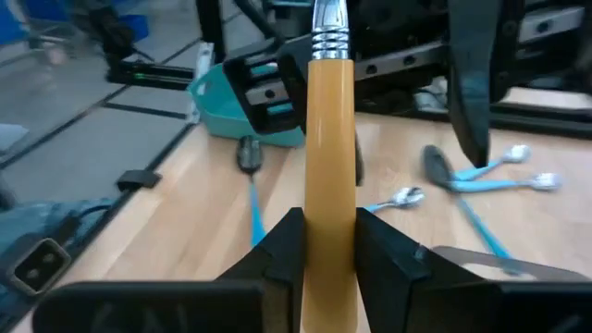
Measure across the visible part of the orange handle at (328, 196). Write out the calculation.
Actual span ≈ 1.5 cm
Edge pixels: (305, 196), (354, 196)
Span in pixels = 354 − 305 = 49 px
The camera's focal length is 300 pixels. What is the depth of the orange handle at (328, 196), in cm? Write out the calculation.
Distance = focal length × actual span ÷ span in pixels = 300 × 1.5 ÷ 49 = 9.2 cm
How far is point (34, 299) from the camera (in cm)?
29.2
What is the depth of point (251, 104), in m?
0.187
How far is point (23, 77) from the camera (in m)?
2.697
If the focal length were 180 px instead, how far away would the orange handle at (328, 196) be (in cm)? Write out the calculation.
Distance = focal length × actual span ÷ span in pixels = 180 × 1.5 ÷ 49 = 5.5 cm
